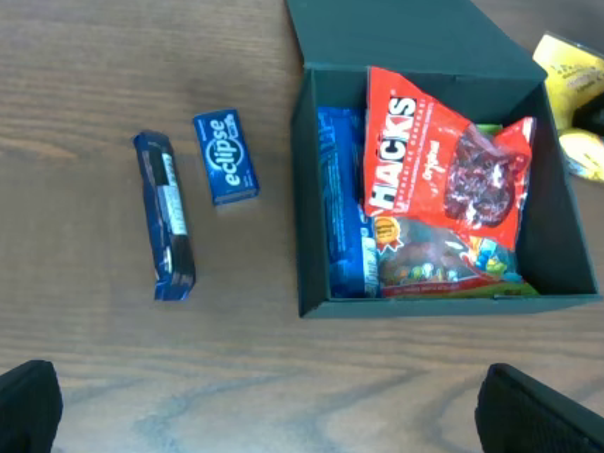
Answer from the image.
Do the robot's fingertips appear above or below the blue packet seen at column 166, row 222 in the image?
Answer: Below.
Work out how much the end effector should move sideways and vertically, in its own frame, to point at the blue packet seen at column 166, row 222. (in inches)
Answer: Left by 2.9 in, down by 3.1 in.
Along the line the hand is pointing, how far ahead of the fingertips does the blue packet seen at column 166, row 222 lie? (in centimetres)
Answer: Roughly 24.1 cm.
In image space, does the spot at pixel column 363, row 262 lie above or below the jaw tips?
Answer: Above.
